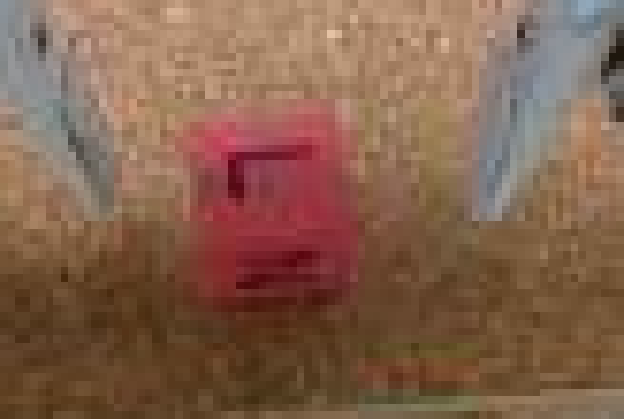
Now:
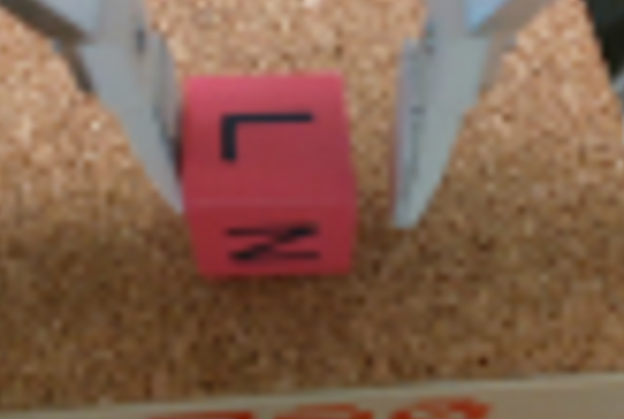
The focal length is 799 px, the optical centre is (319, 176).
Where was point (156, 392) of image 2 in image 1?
[200, 409]
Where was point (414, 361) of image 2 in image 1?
[438, 378]
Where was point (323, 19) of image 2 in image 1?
[345, 54]
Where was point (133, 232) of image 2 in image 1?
[172, 258]
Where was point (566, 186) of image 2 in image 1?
[575, 214]
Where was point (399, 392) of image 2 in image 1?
[425, 407]
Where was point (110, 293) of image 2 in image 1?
[153, 315]
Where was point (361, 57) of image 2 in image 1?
[381, 90]
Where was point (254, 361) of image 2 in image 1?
[290, 379]
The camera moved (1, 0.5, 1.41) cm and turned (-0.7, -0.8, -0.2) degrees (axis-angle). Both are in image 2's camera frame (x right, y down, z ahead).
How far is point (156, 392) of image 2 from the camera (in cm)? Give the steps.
Same point in image 1: (200, 409)
Lens distortion: small
Corrected for the turn = (200, 409) rotated by (0.7, 0.8, 0.2) degrees = (211, 398)
Shift in x = 211 - 156 = 55 px
Pixels from centre = 211 - 319 = -108 px
Depth = (focal length × move right - pixels from centre × move ahead) / shift = (799 × 1 - (-108) × 1.41) / 55 = (799 - (-152.28)) / 55 = 951.28 / 55 = 17.3 cm
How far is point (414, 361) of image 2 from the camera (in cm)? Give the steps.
Same point in image 1: (438, 378)
Lens distortion: small
Corrected for the turn = (438, 378) rotated by (0.7, 0.8, 0.2) degrees = (448, 369)
Shift in x = 448 - 414 = 34 px
Pixels from centre = 448 - 319 = 129 px
Depth = (focal length × move right - pixels from centre × move ahead) / shift = (799 × 1 - 129 × 1.41) / 34 = (799 - 181.89) / 34 = 617.11 / 34 = 18.2 cm
